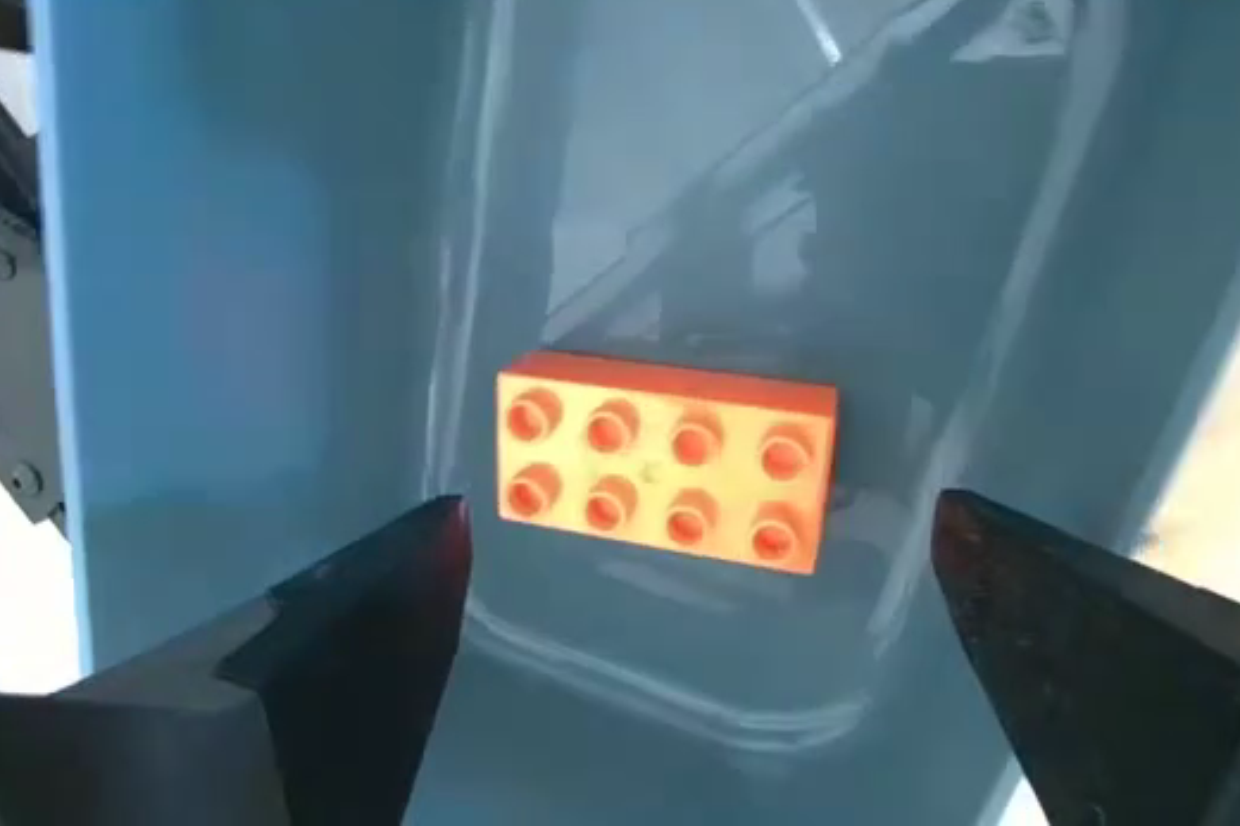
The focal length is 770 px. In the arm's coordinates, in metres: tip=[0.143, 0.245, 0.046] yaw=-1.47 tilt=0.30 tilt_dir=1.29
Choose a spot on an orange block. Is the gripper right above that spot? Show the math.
Orange block: at (667, 460)
Going straight down, the gripper lands at: (730, 484)
Error right in the picture ~ -0.012 m
Error up in the picture ~ 0.004 m
Picture right, in the arm's axes = (cos(yaw), sin(yaw)) = (cos(-1.47), sin(-1.47)) = (0.101, -0.995)
Picture up, in the arm's axes = (-sin(yaw), cos(yaw)) = (0.995, 0.101)
Move = error right * picture right + error up * picture up = -0.012 * (0.101, -0.995) + 0.004 * (0.995, 0.101) = (0.003, 0.012) m
Target = tip + move = (0.143, 0.245) + (0.003, 0.012) = (0.146, 0.257) m
Length of the move = sqrt(0.003**2 + 0.012**2) = 0.012 m
Lined up (within 0.02 m)? 0.012 < 0.02, so yes
